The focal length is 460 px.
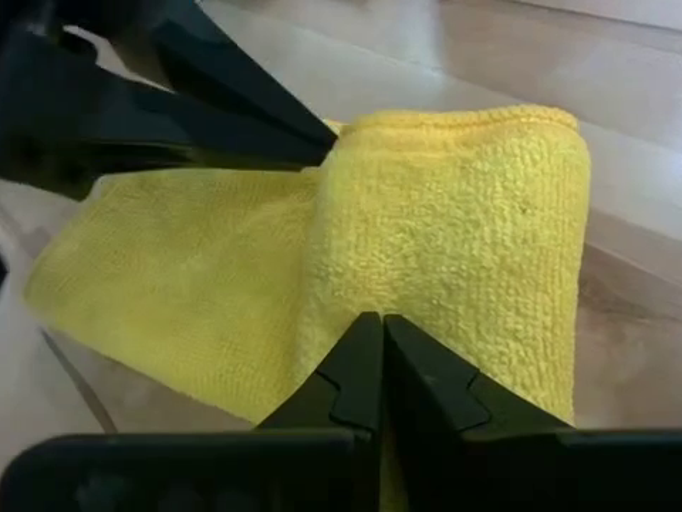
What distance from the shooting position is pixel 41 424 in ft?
0.48

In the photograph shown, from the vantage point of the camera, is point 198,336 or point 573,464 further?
point 198,336

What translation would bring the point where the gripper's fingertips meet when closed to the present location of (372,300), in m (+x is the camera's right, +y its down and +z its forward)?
(-0.006, -0.008, -0.002)

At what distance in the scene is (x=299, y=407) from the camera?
64 millimetres

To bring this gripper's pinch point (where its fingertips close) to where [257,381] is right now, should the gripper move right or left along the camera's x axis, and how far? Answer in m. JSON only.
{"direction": "left", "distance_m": 0.035}

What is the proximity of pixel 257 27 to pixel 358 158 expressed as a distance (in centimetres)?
16.6

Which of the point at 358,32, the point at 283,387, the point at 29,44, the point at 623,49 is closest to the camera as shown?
the point at 29,44

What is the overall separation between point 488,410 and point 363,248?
0.182ft

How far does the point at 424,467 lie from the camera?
7.1 centimetres

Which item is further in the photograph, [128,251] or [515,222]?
[128,251]

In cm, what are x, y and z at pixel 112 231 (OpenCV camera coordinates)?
(-7.9, -0.9, 16.1)

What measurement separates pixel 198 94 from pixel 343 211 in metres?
0.05

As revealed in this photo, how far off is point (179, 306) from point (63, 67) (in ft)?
0.24

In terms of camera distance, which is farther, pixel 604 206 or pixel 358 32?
pixel 358 32

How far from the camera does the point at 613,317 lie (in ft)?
0.39

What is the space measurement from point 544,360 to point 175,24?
11.2 centimetres

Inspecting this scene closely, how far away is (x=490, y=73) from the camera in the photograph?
179mm

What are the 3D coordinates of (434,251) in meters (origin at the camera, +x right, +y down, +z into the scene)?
(0.021, -0.001, 0.105)

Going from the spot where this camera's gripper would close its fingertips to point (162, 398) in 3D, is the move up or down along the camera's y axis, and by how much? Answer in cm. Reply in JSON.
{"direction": "down", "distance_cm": 2.5}

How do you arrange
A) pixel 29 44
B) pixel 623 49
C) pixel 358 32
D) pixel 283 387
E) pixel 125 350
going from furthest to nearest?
pixel 358 32 > pixel 623 49 > pixel 125 350 > pixel 283 387 > pixel 29 44

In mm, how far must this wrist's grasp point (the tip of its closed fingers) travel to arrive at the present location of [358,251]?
21

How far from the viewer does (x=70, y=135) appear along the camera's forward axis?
0.332 ft

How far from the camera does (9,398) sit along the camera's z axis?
0.15 m

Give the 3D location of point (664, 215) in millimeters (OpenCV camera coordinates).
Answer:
(92, -12, 129)

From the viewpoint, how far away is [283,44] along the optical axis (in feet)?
0.75

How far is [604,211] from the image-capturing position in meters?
0.14

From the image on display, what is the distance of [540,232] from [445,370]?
0.04 m
